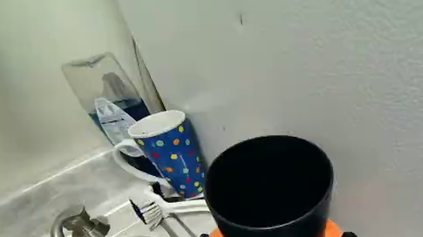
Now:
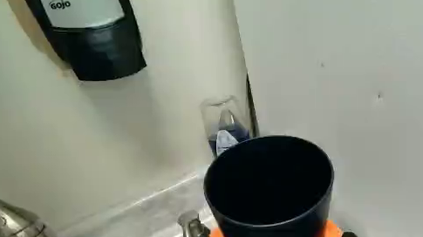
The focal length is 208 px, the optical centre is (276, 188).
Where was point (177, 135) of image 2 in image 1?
[46, 110]
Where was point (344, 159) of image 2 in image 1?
[236, 122]
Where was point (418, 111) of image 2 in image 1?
[279, 37]
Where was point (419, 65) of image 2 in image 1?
out of view
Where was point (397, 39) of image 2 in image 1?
out of view
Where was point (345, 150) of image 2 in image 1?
[233, 109]
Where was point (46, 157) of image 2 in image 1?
out of view
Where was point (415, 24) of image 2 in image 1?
out of view
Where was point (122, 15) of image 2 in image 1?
out of view
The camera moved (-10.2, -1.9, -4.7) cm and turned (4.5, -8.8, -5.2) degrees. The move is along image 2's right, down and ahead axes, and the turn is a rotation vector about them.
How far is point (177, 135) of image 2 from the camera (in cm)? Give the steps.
Match in image 1: (46, 110)
Lens distortion: too large to triangulate
Depth ≈ 43.7 cm
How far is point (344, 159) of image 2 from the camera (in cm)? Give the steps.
Match in image 1: (236, 122)
Lens distortion: small
With the camera's turn undone = (236, 122) rotated by (-4.5, 8.8, 5.2) degrees = (274, 139)
Disparity in x = 274 - 344 = -70 px
Pixels from centre = 274 - 276 = -2 px
Depth = (focal length × move right - pixels from centre × move ahead) / disparity = (208 × (-10.2) - (-2) × (-4.7)) / (-70) = (-2121.6 - 9.4) / (-70) = -2131 / (-70) = 30.4 cm
